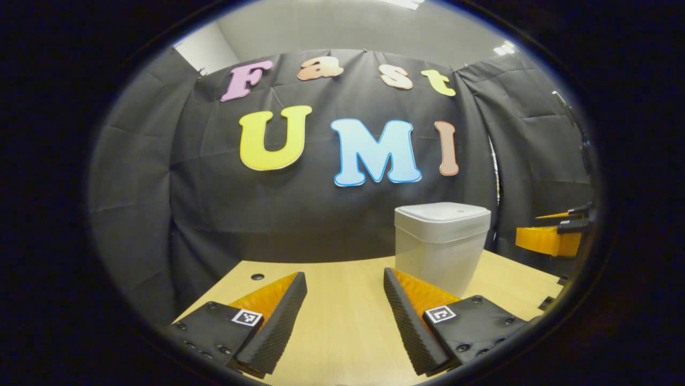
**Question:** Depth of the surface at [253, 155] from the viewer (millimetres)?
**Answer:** Approx. 678 mm.

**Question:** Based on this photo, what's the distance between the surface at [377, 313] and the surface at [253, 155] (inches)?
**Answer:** Approx. 32.5 in.

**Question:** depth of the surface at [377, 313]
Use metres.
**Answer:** Approx. 0.371 m.

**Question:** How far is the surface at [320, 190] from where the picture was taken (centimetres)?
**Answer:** Approx. 71.9 cm.

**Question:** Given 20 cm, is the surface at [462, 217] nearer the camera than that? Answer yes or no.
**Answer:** No.

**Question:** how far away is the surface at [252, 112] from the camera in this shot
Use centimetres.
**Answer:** Approx. 66.7 cm.

